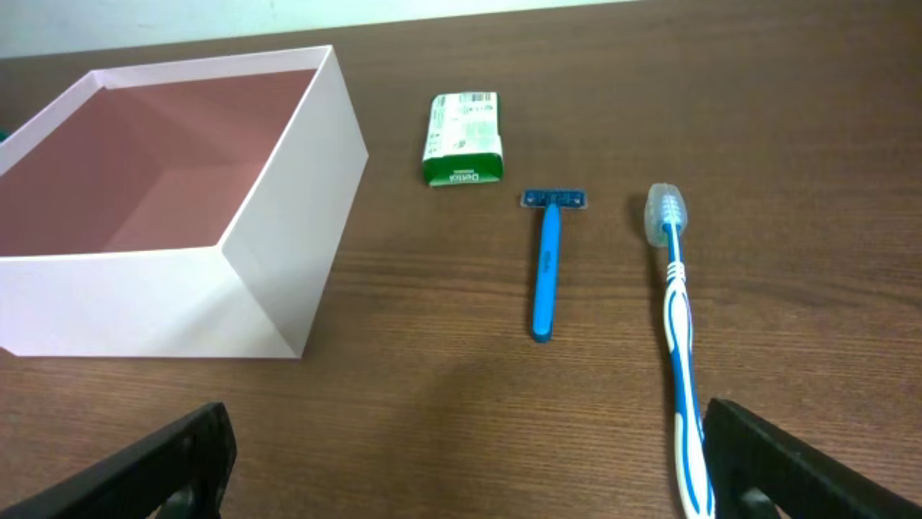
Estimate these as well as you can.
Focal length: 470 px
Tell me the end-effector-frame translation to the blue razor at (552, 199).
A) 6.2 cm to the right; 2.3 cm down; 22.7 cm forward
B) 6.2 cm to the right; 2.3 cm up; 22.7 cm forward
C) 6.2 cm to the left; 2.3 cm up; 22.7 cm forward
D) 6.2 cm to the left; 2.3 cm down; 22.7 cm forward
A) 6.2 cm to the right; 2.3 cm down; 22.7 cm forward
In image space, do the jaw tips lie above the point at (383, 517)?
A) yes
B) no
A) yes
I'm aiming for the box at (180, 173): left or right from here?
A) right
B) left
B) left
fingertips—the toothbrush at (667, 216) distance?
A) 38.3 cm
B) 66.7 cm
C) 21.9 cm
C) 21.9 cm
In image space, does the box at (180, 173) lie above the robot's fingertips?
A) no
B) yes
B) yes
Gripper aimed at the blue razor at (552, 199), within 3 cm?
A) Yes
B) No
B) No
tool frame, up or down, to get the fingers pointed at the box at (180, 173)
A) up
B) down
B) down
